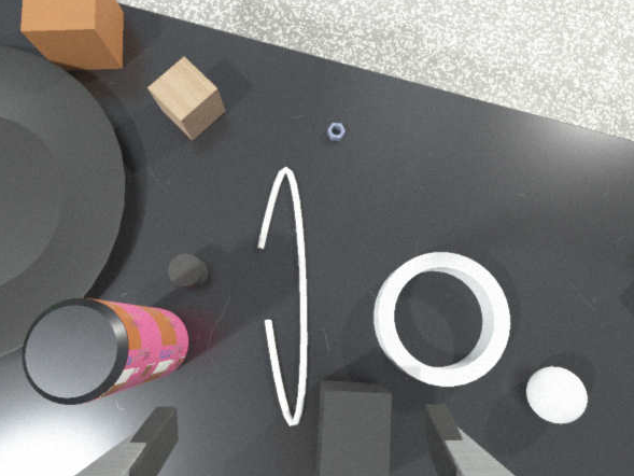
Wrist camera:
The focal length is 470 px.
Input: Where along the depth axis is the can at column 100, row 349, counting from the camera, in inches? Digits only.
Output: 9.2
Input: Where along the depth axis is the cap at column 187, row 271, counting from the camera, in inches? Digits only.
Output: 13.8
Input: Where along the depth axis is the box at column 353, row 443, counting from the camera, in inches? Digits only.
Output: 11.7
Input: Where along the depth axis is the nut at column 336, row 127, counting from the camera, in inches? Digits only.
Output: 15.7
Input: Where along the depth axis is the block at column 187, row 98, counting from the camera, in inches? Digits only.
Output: 14.3
